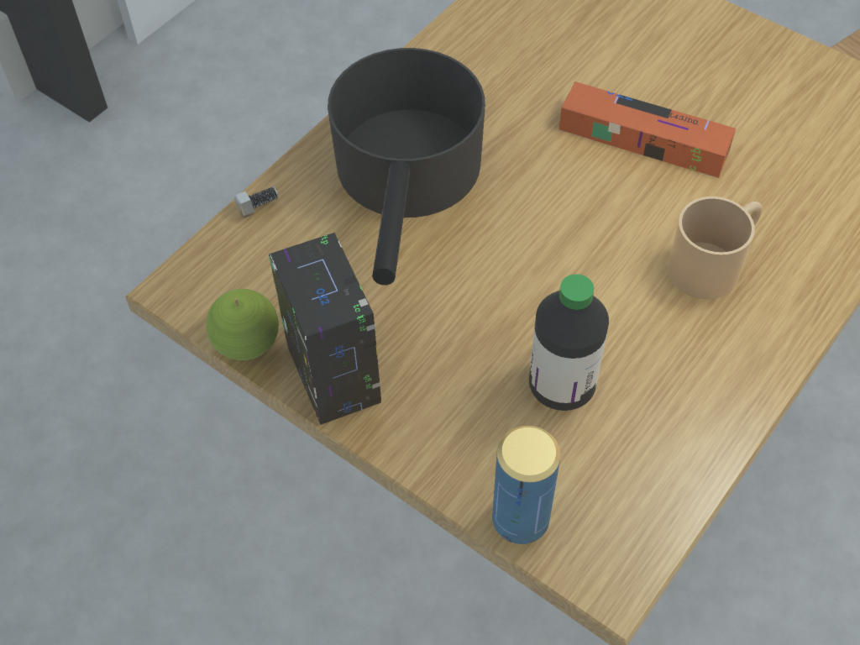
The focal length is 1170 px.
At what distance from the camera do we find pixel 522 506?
3.286ft

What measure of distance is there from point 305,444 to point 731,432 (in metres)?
1.145

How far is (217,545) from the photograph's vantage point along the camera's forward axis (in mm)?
2038

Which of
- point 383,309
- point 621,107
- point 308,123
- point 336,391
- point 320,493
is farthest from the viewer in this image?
point 308,123

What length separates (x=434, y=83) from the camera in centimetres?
134.0

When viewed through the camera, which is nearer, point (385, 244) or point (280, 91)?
point (385, 244)

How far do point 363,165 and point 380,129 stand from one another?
0.137m

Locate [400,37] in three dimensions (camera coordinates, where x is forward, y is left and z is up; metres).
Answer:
(2.764, 0.070, 0.673)

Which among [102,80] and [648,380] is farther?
[102,80]

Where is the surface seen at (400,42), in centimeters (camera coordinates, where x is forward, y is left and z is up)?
(275.4, 7.0, 65.9)

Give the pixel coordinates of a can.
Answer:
(525,484)

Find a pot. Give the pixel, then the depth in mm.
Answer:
(406,124), 1367 mm

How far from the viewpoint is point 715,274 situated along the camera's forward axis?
1189mm

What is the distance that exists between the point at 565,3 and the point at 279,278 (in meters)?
0.647

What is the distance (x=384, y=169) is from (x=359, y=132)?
149 millimetres

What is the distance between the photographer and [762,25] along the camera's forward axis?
1.462 metres

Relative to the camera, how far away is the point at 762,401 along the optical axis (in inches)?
45.47

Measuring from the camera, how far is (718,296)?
1.223 m

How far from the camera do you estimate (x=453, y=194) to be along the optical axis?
1.286 metres
